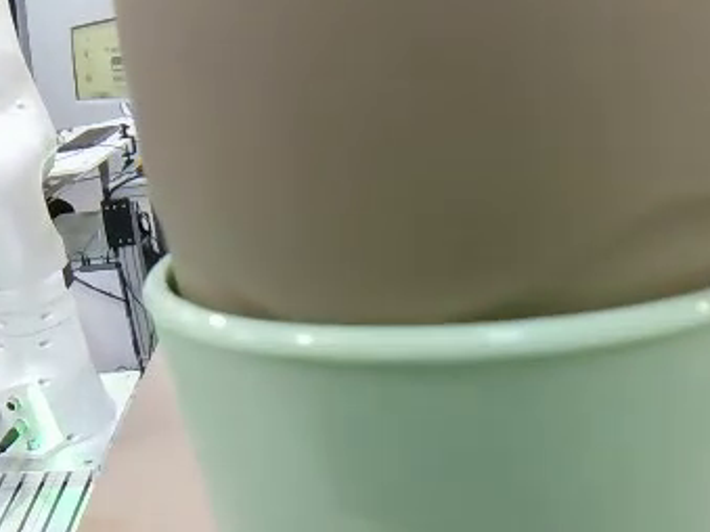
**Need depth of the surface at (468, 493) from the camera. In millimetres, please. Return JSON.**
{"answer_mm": 66}

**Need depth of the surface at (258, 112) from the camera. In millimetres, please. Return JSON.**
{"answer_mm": 63}

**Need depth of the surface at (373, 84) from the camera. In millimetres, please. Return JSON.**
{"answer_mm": 59}

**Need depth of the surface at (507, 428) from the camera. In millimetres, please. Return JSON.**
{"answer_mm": 63}

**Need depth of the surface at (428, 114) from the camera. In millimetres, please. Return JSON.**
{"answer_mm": 59}

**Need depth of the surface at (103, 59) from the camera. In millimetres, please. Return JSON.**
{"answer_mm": 3221}

